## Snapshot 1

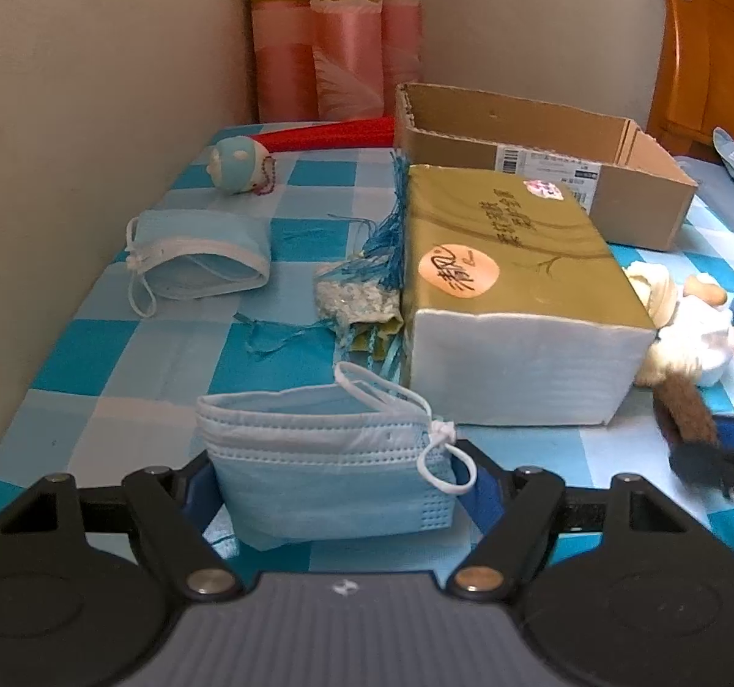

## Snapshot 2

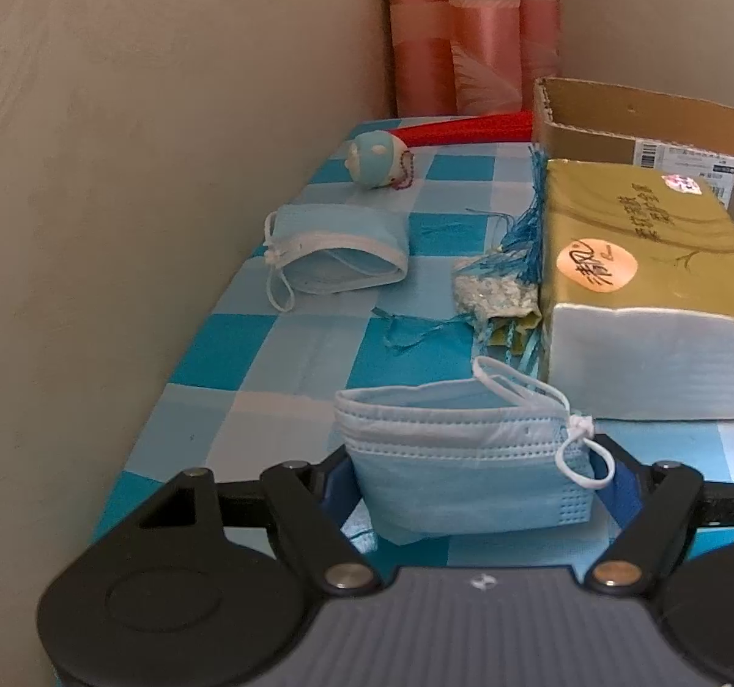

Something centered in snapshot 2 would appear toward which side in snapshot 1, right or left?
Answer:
left
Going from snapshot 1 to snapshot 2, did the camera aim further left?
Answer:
yes
